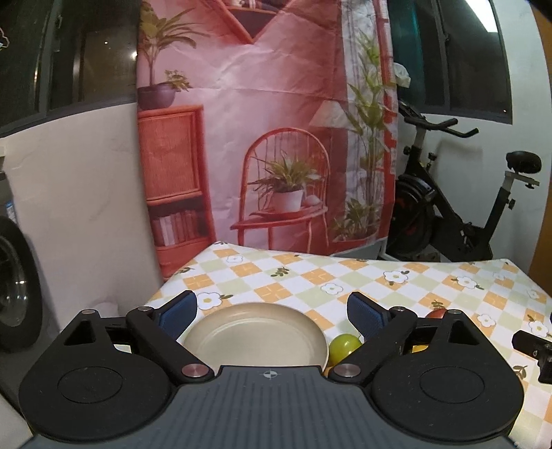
Please identify which of the exercise bike at (449,207) and the printed backdrop at (262,121) is nearest the camera. Tell me briefly.
That would be the printed backdrop.
For this image, determine the depth of the point at (317,51). Give it in inches. A rough figure will do. Tell me briefly.
I'd say 34 inches.
distance camera the point at (225,144)
Give it in inches. A rough figure will do. Tell me briefly.
About 33 inches from the camera.
From where this photo was taken, how far away is the point at (344,113), in inches? A rough figure will do. Tell me briefly.
Roughly 41 inches from the viewpoint.
What's the depth to the point at (207,285), in inches? A rough figure will do. Tell me briefly.
20 inches.
depth of the point at (232,82)
Give it in inches. A rough figure will do. Tell me briefly.
That's 30 inches.
Length of the straight line joining the printed backdrop at (262,121) and the exercise bike at (449,207), in inches? A rough figure will do. Tell me briefly.
Close to 41 inches.
